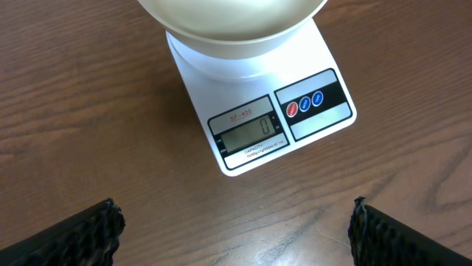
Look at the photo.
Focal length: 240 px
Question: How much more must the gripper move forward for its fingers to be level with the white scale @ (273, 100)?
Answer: 16.0 centimetres

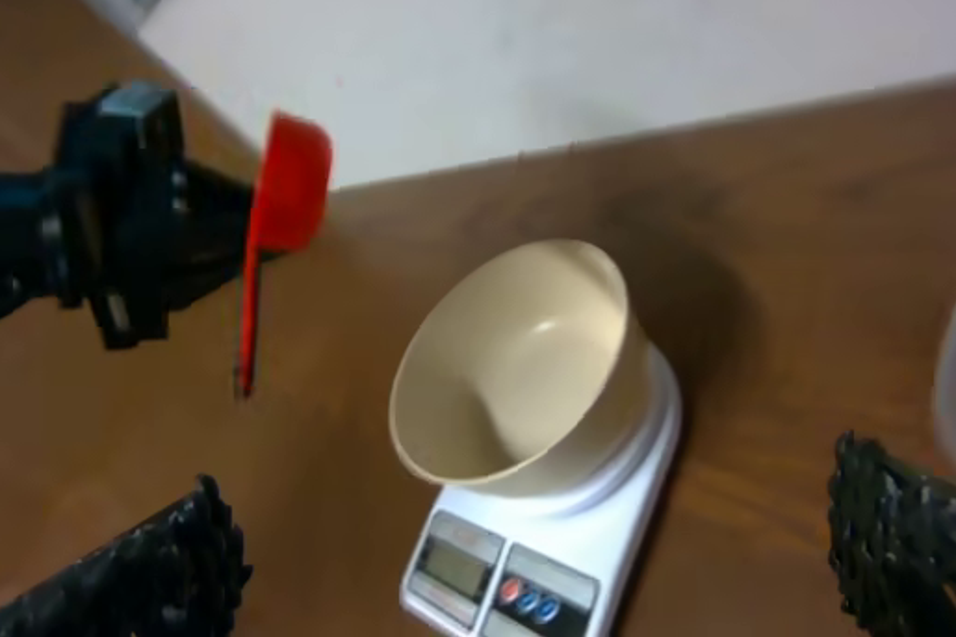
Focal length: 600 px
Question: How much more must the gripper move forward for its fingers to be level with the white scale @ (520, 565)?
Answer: 18.7 centimetres

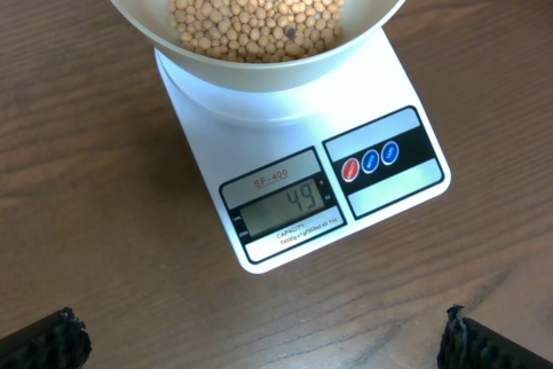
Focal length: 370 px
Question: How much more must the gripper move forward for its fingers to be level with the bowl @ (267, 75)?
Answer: 10.9 centimetres

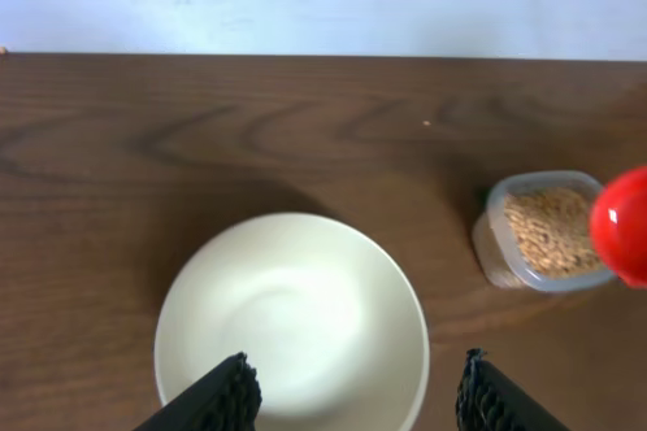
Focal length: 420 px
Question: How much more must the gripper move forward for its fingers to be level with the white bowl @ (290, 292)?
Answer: 20.2 centimetres

